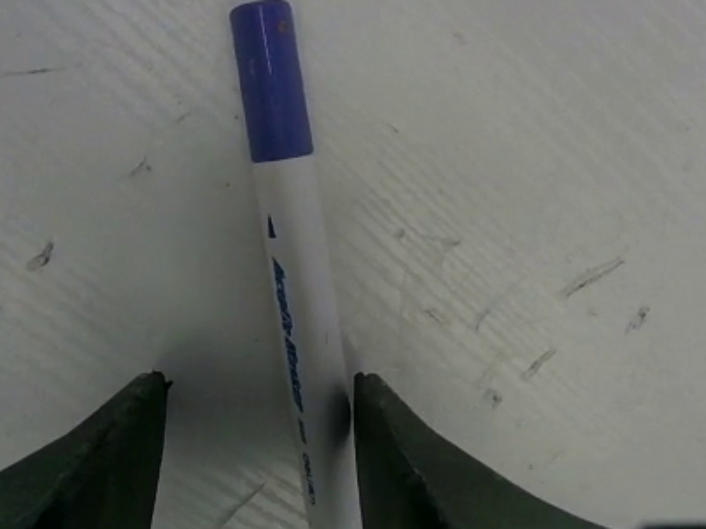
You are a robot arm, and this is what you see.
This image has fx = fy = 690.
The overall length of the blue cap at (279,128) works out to 3 centimeters.
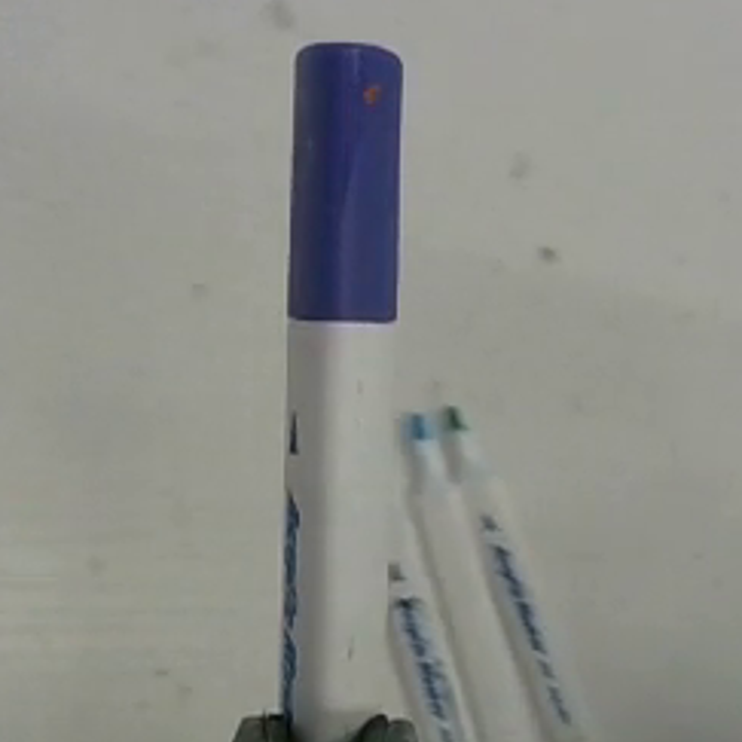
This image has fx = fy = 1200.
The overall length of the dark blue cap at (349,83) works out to 3 centimeters.
